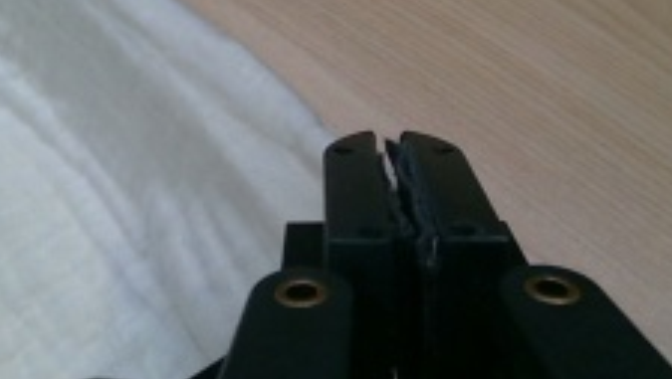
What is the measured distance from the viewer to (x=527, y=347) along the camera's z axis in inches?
2.48

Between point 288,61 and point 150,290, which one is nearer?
point 150,290

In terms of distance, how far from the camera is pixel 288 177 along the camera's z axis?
166 mm

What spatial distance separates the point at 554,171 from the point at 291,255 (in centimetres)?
11.6

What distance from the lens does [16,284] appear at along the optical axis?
0.162 metres

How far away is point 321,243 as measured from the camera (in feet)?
0.280

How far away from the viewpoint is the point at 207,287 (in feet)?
0.523

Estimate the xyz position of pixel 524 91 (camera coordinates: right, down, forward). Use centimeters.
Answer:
(5.7, -3.0, 19.4)

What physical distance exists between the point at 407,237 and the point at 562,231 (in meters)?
0.102

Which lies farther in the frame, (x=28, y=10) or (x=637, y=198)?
(x=28, y=10)

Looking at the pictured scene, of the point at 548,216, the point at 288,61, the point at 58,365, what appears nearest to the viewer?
the point at 58,365

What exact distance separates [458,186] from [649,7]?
6.46 inches

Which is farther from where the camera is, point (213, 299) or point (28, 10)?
point (28, 10)

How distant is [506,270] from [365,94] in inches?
4.90

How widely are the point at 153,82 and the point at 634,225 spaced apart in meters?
0.136

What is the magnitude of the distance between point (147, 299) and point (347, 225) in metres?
0.095

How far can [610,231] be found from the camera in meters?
0.171

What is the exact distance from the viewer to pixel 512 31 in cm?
20.6

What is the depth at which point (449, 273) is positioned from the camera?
75 mm

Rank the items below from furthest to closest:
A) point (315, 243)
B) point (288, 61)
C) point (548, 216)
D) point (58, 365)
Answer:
point (288, 61) → point (548, 216) → point (58, 365) → point (315, 243)

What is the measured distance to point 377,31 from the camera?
0.206 meters

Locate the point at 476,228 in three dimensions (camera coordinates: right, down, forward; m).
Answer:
(0.017, 0.004, 0.077)

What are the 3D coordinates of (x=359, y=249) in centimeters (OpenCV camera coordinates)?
(0.3, 0.7, 7.7)
